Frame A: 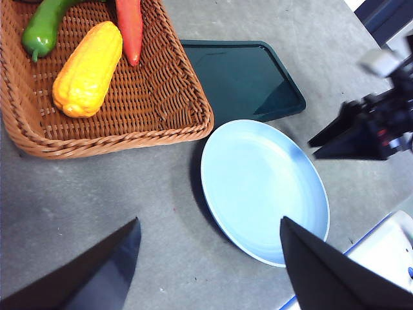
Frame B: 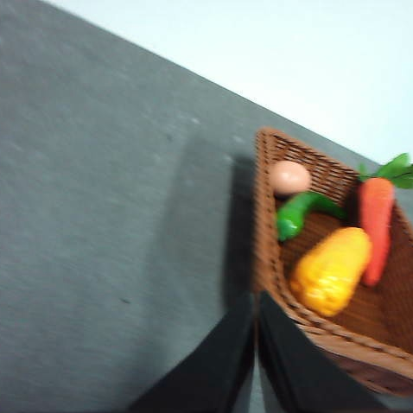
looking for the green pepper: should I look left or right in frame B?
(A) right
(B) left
(A) right

